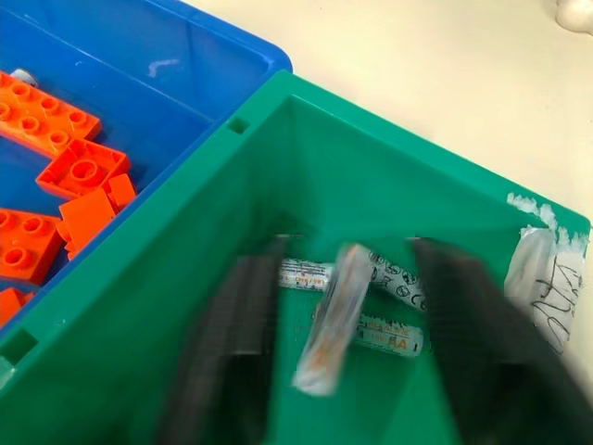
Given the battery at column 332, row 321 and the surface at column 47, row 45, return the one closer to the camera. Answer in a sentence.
Between the battery at column 332, row 321 and the surface at column 47, row 45, the lens is nearest to the battery at column 332, row 321.

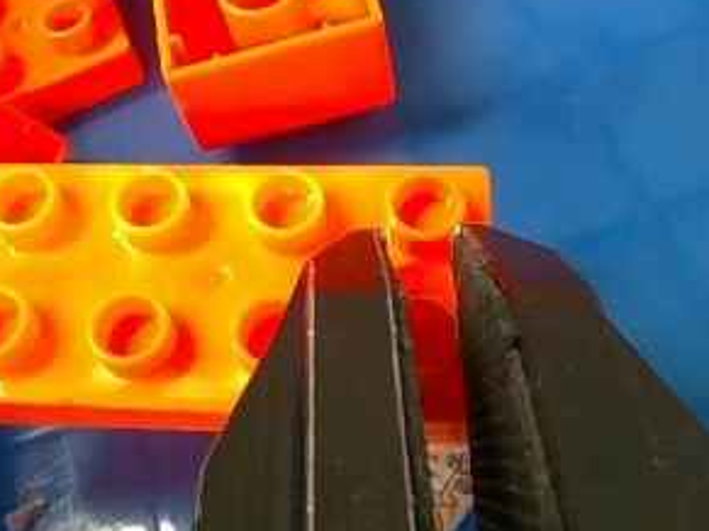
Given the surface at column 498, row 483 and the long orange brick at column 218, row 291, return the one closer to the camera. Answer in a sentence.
Between the surface at column 498, row 483 and the long orange brick at column 218, row 291, the lens is nearest to the surface at column 498, row 483.

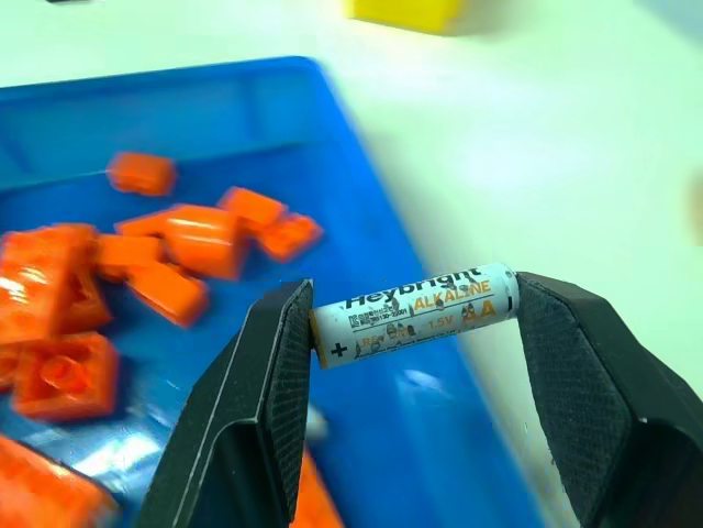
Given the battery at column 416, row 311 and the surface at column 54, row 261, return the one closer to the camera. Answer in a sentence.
Between the battery at column 416, row 311 and the surface at column 54, row 261, the lens is nearest to the battery at column 416, row 311.

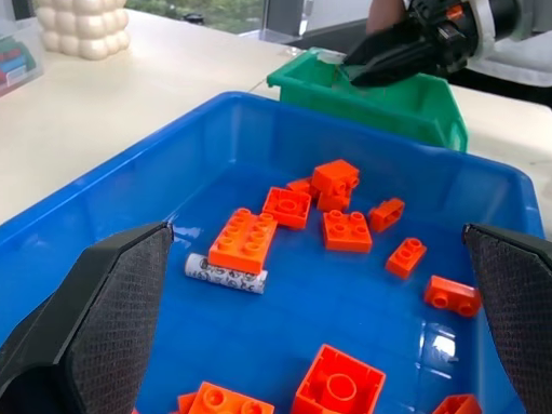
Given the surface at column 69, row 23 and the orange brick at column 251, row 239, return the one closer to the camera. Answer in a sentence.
Between the surface at column 69, row 23 and the orange brick at column 251, row 239, the lens is nearest to the orange brick at column 251, row 239.

